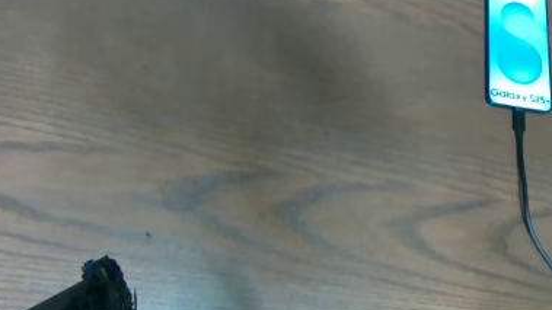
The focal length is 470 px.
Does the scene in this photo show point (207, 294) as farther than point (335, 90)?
No

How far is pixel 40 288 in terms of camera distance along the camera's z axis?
0.404 m

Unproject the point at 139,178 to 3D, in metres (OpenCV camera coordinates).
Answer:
(-0.115, 0.019, 0.428)

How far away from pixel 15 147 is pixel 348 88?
11.64 inches

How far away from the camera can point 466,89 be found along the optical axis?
47.6cm

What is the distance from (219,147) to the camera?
1.443 ft

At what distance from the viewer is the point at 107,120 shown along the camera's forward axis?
0.438 meters

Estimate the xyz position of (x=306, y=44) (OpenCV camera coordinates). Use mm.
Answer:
(32, -111, 473)

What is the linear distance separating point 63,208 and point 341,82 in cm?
26.9

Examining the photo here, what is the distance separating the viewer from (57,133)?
432 mm

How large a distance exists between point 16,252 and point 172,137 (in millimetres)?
148

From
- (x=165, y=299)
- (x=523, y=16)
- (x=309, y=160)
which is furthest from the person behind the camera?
(x=523, y=16)

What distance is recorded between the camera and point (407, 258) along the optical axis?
0.429 meters

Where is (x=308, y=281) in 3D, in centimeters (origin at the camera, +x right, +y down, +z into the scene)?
(2.9, 11.1, 41.9)

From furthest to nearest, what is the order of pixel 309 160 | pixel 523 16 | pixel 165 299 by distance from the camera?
pixel 523 16
pixel 309 160
pixel 165 299

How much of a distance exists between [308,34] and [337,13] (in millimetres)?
41

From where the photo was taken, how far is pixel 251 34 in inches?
18.54

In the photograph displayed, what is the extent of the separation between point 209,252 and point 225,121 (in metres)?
0.118

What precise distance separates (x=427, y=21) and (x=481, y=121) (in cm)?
12.4

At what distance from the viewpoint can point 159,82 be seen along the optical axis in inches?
17.73

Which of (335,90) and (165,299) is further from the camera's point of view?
(335,90)

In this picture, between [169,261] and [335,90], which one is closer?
[169,261]

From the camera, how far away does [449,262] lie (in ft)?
1.412
